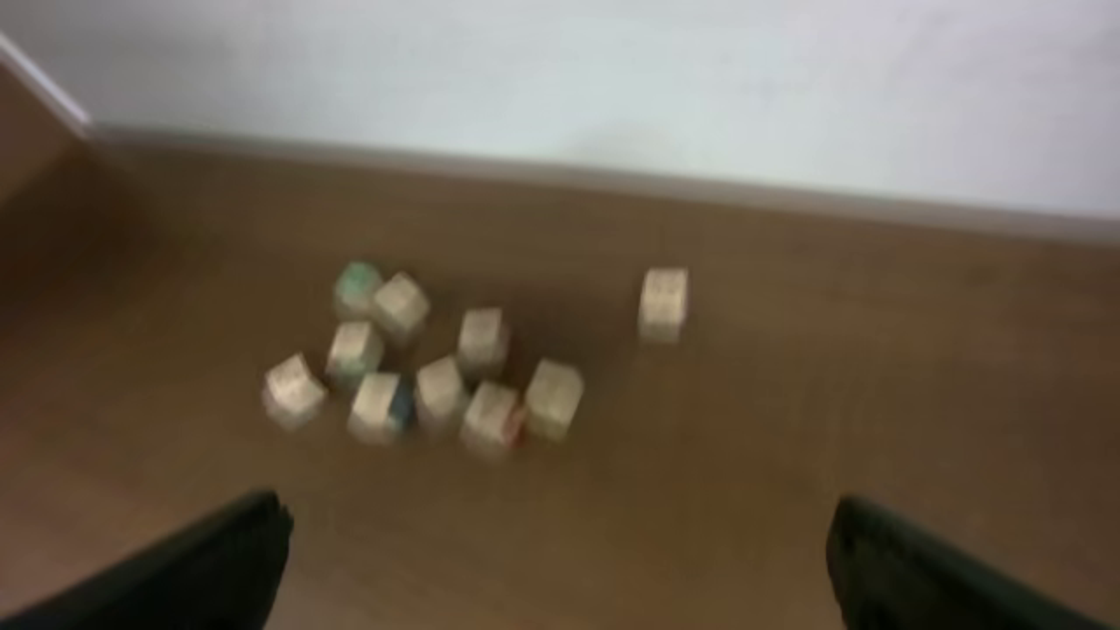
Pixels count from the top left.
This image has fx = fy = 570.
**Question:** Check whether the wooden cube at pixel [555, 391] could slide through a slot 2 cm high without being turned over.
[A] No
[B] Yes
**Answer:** [A]

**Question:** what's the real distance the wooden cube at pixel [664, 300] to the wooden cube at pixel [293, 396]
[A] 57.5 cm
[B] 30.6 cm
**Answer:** [B]

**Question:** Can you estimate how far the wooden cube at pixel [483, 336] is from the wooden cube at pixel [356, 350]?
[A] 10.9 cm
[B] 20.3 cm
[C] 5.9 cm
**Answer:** [A]

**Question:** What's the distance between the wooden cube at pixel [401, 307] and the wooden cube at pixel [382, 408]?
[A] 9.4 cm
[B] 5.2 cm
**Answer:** [A]

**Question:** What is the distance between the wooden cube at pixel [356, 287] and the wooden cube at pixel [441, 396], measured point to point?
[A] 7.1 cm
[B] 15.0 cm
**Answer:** [B]

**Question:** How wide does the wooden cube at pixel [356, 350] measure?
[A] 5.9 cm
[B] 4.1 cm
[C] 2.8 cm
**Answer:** [B]

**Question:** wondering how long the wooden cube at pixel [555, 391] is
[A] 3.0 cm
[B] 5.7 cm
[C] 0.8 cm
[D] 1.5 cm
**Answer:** [B]

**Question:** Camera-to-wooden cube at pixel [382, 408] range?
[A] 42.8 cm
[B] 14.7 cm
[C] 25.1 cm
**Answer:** [A]

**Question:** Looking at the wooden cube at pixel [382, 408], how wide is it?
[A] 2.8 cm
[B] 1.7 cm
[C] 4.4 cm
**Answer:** [C]

